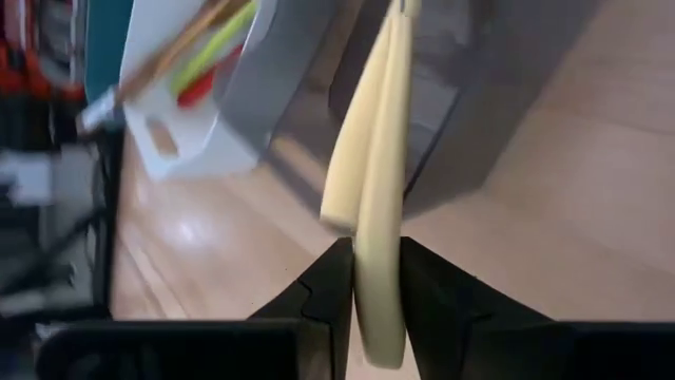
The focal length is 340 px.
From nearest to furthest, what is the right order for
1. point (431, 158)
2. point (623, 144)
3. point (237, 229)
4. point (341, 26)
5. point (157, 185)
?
point (623, 144), point (431, 158), point (341, 26), point (237, 229), point (157, 185)

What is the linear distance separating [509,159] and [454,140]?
0.03 meters

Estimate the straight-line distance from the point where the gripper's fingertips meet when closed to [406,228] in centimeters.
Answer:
10.4

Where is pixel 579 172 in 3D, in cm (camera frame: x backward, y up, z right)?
(-14.5, 0.8, 10.3)

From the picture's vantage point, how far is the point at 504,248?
169 millimetres

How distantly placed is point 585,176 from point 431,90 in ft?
0.29

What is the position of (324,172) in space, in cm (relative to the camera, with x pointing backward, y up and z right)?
(-25.6, 1.4, -1.1)

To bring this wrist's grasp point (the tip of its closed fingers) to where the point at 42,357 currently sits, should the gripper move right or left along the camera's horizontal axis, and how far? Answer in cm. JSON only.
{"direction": "left", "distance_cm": 4.2}

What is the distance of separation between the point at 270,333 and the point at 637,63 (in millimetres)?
170

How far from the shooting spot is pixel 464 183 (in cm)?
18.1

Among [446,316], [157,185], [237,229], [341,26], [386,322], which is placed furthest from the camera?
[157,185]

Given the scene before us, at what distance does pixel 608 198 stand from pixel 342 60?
0.569 ft

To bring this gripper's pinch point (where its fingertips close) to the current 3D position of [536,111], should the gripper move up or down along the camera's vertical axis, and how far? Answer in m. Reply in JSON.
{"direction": "up", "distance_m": 0.055}

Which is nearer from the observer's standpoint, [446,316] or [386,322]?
[446,316]

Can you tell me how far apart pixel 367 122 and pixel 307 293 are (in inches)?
2.28

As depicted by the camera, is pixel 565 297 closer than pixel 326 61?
Yes

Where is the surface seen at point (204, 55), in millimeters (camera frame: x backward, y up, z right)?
(-280, 112, -111)

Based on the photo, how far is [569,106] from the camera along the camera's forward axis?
147mm

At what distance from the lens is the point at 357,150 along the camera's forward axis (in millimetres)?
105

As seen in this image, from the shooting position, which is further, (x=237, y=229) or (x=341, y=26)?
(x=237, y=229)

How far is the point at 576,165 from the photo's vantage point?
146 mm

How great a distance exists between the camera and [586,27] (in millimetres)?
142

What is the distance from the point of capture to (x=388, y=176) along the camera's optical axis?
100 millimetres

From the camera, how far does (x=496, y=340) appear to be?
5.0 cm

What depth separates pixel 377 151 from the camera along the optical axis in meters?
0.10

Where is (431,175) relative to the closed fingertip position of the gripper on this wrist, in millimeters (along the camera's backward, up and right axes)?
(-85, 27, 42)

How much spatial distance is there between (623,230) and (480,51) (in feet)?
0.34
